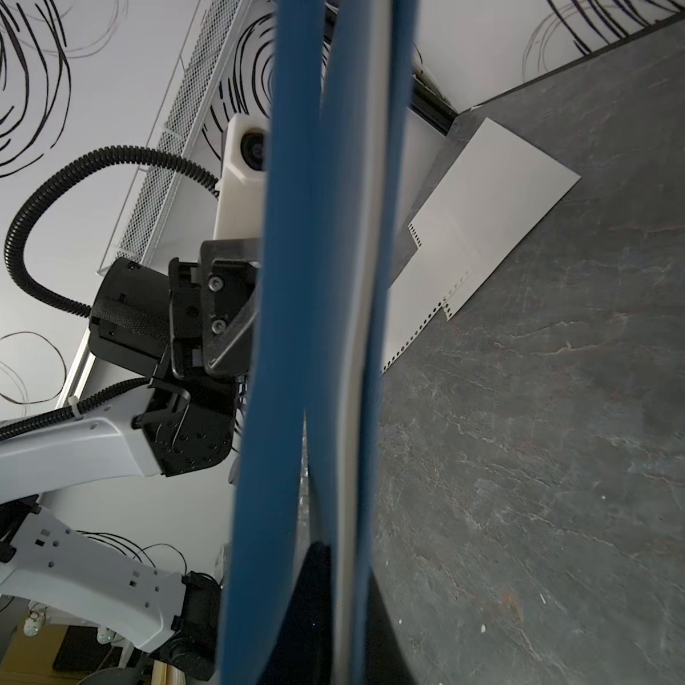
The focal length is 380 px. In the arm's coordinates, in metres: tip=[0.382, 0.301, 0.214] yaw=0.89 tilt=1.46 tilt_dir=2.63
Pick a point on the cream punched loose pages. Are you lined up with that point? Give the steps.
Cream punched loose pages: pixel (493, 208)
Spot straight below the gripper: right of the picture
Gap right in the picture ≈ 0.050 m (measured in the arm's xy plane; from this camera angle, the point appears left of the landing spot)
Gap up in the picture ≈ 0.398 m
Picture right, in the arm's axes = (cos(yaw), sin(yaw)) = (cos(0.89), sin(0.89)) = (0.629, 0.777)
Picture up, in the arm's axes = (-sin(yaw), cos(yaw)) = (-0.777, 0.629)
Move = gap right * picture right + gap up * picture up = 0.050 * (0.629, 0.777) + 0.398 * (-0.777, 0.629) = (-0.278, 0.289) m
New position = tip + move = (0.382, 0.301) + (-0.278, 0.289) = (0.104, 0.590) m
Distance to move = sqrt((-0.278)^2 + 0.289^2) = 0.401 m
Lined up (within 0.02 m)? 0.401 >= 0.02, so no
